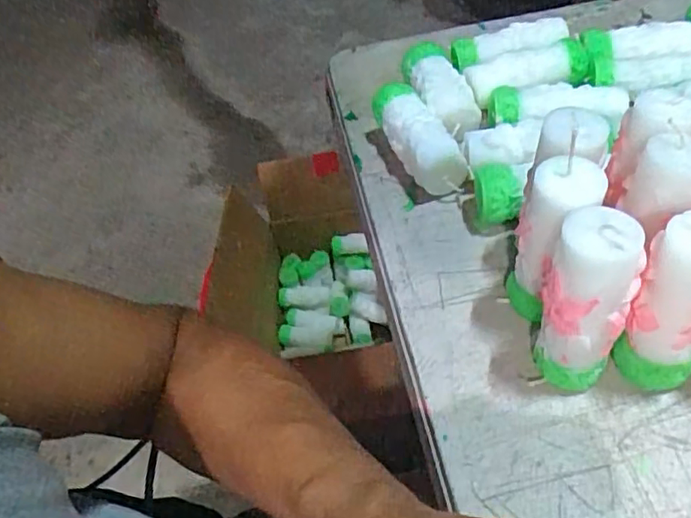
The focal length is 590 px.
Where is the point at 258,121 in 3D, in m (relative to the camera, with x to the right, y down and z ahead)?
(-0.326, -0.518, 2.256)

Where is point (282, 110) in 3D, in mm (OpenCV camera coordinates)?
(-234, -550, 2209)

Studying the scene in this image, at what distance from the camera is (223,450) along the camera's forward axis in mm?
351

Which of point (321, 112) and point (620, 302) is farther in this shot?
point (321, 112)

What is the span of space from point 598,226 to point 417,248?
17.0cm

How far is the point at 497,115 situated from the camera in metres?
0.468

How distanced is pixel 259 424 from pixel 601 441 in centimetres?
18.5

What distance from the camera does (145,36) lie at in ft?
7.797

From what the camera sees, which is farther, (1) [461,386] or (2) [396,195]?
(2) [396,195]

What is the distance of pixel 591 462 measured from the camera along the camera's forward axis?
30.4cm

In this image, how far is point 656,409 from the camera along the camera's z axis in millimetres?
318

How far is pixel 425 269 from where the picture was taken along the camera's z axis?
41.1cm

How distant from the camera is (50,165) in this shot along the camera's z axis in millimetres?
2026

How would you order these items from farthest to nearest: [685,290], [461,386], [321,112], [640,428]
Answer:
[321,112] → [461,386] → [640,428] → [685,290]

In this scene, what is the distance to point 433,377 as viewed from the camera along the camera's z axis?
0.356m

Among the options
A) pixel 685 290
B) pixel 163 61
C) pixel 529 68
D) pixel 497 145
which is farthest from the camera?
pixel 163 61

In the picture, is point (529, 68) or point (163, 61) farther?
point (163, 61)

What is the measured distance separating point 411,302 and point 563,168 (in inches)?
5.49

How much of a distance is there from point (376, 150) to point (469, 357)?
227 millimetres

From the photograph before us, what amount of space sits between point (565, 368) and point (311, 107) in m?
1.940

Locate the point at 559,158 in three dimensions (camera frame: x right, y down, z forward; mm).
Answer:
(112, -53, 304)

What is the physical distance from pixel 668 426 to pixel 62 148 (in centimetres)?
213.7

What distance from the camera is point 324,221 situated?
1.354 meters
